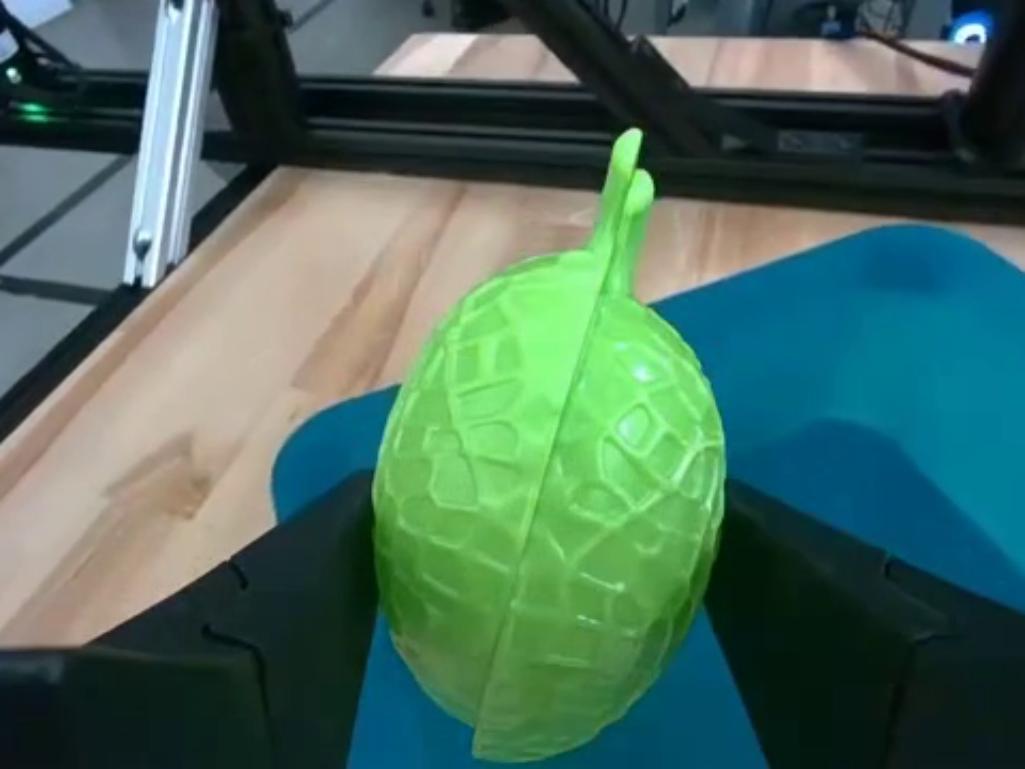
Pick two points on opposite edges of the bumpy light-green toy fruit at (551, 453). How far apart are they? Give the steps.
True size: about 4.7 cm
Opposite edges: (373, 505), (716, 407)
Apparent size = sqrt((716 - 373)^2 + (505 - 407)^2) = 357 px
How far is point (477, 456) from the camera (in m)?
0.081
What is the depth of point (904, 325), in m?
0.194
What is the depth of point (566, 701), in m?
0.086
